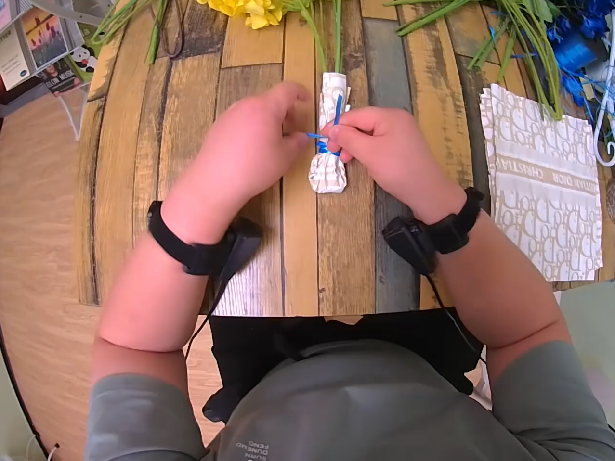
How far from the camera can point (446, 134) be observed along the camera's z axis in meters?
0.347

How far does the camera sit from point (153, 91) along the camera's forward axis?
0.352m

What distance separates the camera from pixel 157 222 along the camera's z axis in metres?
0.265

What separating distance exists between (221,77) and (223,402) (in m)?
0.547

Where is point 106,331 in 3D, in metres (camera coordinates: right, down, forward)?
(-0.225, 0.110, 0.261)

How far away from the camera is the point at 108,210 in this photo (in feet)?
1.155

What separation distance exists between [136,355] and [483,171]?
18.93 inches

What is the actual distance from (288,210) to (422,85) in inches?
9.75

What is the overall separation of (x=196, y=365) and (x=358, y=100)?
3.864ft

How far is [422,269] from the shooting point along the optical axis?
0.316 meters

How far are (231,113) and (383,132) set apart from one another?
14.3 centimetres

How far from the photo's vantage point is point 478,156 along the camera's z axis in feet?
1.130

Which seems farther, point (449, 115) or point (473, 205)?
point (449, 115)

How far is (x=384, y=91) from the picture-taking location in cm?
34.9

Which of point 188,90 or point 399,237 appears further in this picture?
point 188,90

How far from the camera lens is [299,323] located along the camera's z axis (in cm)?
48.1

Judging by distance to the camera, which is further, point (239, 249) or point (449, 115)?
point (449, 115)

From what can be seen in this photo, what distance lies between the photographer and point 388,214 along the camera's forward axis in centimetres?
34.6

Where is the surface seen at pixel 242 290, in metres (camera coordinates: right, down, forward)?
(-0.079, 0.073, 0.350)

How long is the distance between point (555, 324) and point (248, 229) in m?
0.376

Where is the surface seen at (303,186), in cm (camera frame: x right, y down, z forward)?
(-0.4, -5.2, 34.8)
